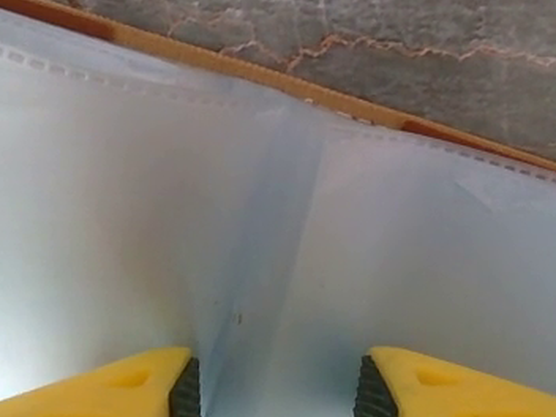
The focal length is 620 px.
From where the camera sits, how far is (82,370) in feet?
0.32

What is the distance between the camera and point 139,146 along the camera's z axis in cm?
8.8

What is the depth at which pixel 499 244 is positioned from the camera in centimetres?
8.5

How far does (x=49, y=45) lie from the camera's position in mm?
86

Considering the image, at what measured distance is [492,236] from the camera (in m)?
0.09

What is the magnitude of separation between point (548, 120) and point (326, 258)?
0.120 ft

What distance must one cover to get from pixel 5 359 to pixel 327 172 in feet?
0.19

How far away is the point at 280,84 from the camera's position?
9.0 cm

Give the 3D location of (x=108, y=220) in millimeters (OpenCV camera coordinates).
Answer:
(-25, 2, 92)

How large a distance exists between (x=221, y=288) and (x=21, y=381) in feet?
0.12

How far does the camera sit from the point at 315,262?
0.09m

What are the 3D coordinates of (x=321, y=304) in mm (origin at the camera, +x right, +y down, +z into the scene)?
(6, 13, 91)

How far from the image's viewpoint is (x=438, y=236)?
85mm

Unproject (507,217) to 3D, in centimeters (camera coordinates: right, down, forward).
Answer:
(3.1, 0.1, 8.4)

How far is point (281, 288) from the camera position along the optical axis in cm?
9.1

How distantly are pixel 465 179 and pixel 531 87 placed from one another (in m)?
0.02

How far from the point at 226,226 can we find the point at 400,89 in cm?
3.2
